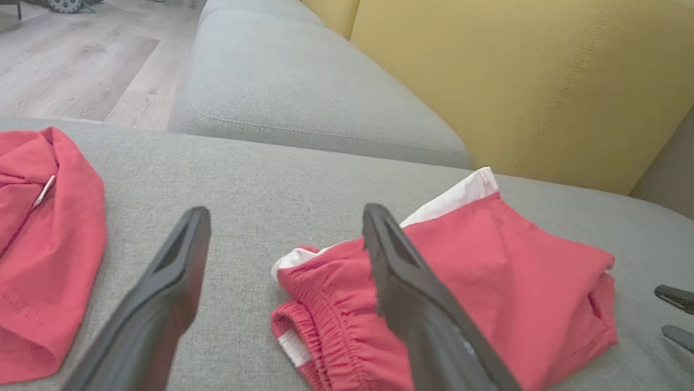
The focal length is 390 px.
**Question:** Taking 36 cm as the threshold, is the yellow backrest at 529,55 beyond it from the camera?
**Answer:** yes

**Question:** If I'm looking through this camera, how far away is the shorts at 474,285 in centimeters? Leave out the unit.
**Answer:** 26.1

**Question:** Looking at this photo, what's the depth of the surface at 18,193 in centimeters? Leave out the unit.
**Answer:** 20.5

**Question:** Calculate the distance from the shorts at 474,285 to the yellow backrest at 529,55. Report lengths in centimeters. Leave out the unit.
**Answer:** 61.4

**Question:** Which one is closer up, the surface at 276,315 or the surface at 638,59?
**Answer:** surface at 276,315

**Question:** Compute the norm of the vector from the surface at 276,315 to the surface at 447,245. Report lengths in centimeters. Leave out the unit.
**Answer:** 16.1

